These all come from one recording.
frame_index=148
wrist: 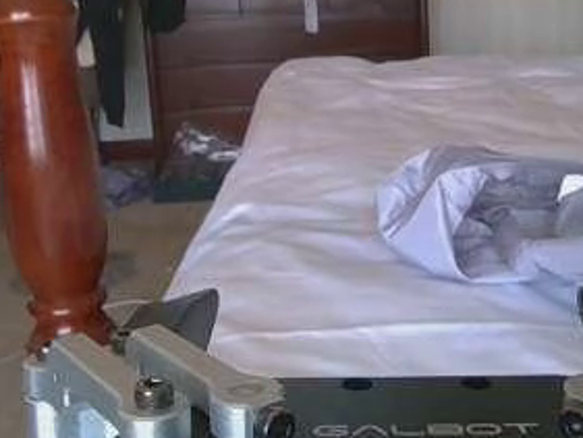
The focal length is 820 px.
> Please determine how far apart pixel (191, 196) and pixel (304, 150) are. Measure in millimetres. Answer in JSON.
{"answer_mm": 2246}
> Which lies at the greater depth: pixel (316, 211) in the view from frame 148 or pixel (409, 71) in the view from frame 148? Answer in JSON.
{"answer": "pixel (409, 71) in the view from frame 148"}
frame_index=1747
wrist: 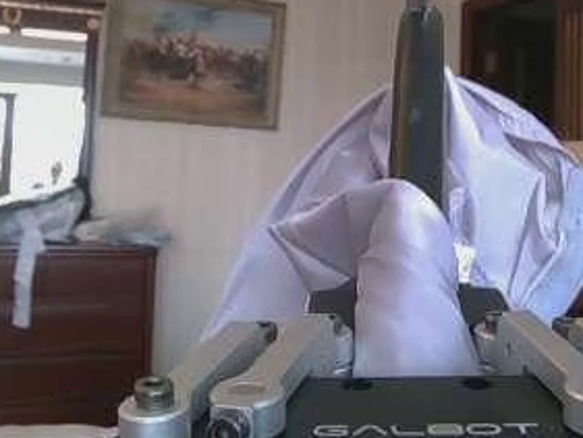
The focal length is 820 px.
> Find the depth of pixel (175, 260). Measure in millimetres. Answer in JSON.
{"answer_mm": 3807}
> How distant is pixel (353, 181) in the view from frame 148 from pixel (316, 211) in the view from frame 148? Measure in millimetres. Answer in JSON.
{"answer_mm": 88}
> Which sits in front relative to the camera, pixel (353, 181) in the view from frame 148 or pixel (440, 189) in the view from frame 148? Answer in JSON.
{"answer": "pixel (440, 189) in the view from frame 148"}
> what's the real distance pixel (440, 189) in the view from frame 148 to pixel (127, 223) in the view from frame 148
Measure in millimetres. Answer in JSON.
{"answer_mm": 2475}
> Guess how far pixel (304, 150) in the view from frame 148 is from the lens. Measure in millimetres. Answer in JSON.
{"answer_mm": 1015}
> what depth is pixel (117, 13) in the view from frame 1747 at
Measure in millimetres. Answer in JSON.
{"answer_mm": 3636}
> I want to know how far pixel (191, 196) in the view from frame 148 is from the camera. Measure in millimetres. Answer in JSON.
{"answer_mm": 3225}
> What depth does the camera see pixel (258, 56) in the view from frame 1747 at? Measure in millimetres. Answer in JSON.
{"answer_mm": 3850}
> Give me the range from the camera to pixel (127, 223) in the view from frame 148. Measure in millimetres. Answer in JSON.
{"answer_mm": 2956}
